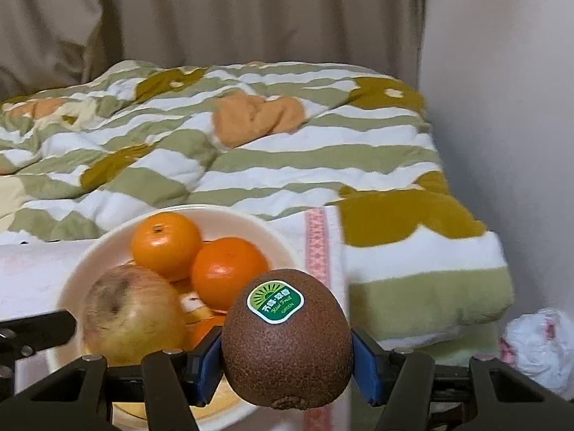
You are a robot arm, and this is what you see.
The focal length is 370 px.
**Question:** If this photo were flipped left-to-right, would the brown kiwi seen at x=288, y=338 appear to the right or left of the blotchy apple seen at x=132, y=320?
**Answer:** Left.

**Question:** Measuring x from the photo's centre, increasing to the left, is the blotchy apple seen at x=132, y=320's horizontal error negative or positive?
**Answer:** Positive.

